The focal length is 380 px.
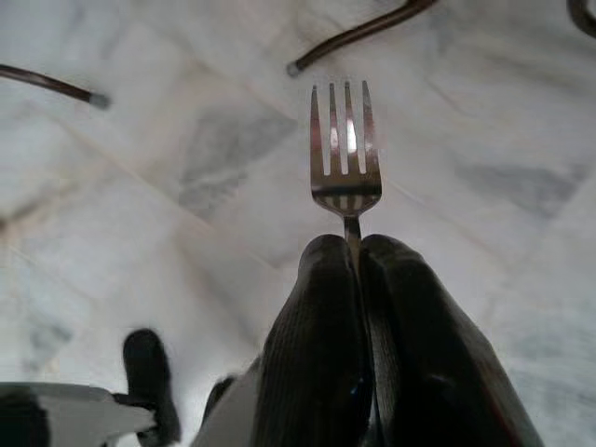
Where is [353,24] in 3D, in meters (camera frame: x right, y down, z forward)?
(0.115, -0.398, 0.759)

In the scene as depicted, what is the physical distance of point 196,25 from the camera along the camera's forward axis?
817 millimetres

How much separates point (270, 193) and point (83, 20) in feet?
2.05

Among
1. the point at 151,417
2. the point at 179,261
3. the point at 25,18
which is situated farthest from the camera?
the point at 25,18

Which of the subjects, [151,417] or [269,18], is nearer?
[151,417]

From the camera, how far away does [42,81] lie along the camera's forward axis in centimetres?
71.5

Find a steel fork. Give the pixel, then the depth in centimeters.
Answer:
(346, 187), 11.8 centimeters

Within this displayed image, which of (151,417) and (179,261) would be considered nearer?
(151,417)

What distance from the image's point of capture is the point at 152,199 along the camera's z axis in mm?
703

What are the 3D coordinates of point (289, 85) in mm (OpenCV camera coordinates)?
(-16, -263, 730)

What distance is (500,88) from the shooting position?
81.4cm

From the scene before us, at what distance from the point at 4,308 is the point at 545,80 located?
1.21 m

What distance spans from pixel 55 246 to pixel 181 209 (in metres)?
0.25

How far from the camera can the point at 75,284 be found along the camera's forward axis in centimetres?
68.4

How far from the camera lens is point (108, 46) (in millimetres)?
832

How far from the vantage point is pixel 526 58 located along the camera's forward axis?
2.813 feet

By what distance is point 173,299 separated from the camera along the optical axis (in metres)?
0.67

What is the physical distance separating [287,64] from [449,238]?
457mm
